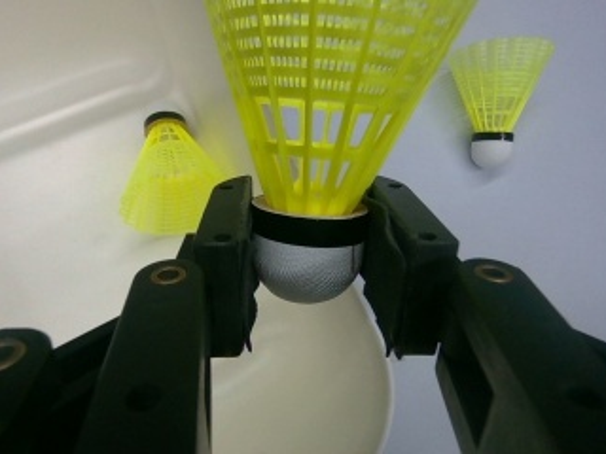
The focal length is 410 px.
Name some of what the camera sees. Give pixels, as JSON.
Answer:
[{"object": "yellow shuttlecock", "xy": [322, 142]}]

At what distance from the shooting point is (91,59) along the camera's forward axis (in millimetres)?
266

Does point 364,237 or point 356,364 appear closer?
point 364,237

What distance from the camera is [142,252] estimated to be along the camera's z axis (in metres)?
0.248

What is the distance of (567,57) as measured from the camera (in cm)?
33.9

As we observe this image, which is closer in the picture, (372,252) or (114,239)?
(372,252)

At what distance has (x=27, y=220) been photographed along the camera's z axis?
0.239 meters

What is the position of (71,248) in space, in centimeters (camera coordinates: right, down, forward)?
(-14.2, 1.3, 24.0)

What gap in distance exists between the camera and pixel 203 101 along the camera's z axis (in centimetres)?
27.6

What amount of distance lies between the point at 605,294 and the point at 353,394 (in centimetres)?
19.6

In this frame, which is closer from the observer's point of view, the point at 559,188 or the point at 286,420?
the point at 286,420

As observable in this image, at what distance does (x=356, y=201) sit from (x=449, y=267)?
0.028m

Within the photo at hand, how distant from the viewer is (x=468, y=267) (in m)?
0.080

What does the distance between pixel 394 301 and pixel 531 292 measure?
24mm

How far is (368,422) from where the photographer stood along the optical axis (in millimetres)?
253

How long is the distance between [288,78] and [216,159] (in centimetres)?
19.5

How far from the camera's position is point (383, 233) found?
0.303 ft

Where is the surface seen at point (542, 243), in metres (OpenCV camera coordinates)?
(0.170, 0.011, 0.301)
